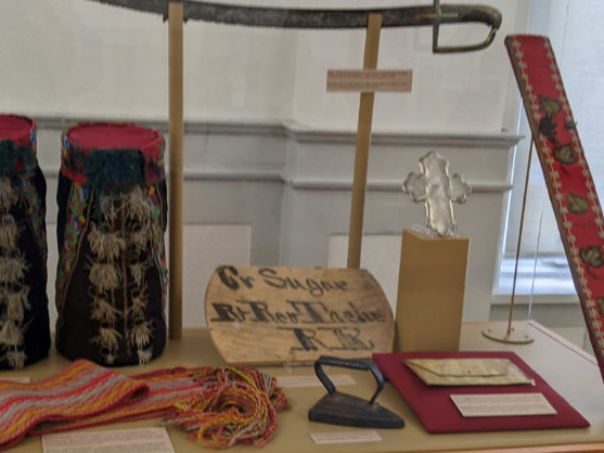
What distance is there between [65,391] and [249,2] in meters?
0.65

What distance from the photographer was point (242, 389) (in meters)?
1.04

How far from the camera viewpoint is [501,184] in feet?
4.82

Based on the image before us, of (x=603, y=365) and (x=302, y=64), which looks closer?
(x=603, y=365)

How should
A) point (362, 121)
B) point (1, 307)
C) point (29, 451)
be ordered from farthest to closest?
point (362, 121) > point (1, 307) > point (29, 451)

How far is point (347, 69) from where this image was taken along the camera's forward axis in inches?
50.4

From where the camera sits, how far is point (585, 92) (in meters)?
1.59

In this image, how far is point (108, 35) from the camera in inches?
48.9

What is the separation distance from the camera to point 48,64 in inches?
47.8

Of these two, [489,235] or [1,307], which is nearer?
[1,307]

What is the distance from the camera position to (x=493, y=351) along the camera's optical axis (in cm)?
127

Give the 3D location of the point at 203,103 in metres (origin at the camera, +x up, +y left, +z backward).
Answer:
(0.19, 0.16, -1.31)

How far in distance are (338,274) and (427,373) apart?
0.80 feet

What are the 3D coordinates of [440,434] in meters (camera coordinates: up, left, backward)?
(-0.25, -0.17, -1.02)

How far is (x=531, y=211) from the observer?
155 cm

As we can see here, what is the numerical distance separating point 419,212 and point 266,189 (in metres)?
0.27

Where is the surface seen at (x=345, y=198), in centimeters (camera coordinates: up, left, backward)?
(5, -7, -141)

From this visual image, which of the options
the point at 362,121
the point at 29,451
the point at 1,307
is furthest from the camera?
the point at 362,121

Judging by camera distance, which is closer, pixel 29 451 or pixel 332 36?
pixel 29 451

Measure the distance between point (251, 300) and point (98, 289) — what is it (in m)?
0.24

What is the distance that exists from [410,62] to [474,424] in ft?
2.08

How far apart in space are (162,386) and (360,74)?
55 centimetres

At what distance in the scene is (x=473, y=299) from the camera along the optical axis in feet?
4.86
